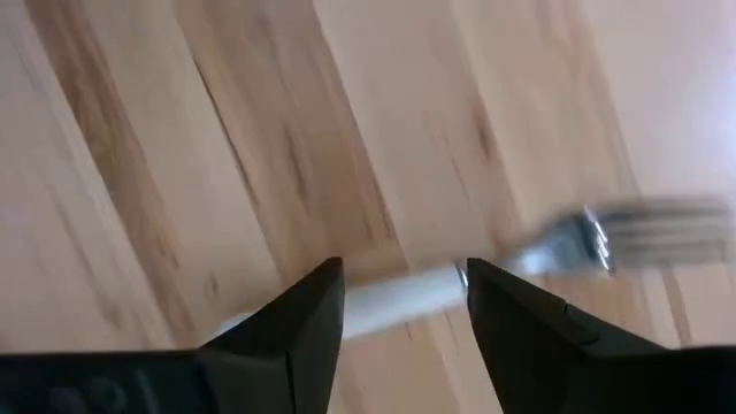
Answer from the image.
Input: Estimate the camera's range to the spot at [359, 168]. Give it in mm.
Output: It's about 124mm away.
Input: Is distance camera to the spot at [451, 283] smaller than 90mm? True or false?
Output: False.
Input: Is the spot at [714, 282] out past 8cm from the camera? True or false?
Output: True.
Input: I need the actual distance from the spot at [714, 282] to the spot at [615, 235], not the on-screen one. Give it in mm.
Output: Looks like 42mm.
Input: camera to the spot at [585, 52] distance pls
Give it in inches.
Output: That's 4.9in.
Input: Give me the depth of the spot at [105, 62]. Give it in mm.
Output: Somewhere near 118mm.
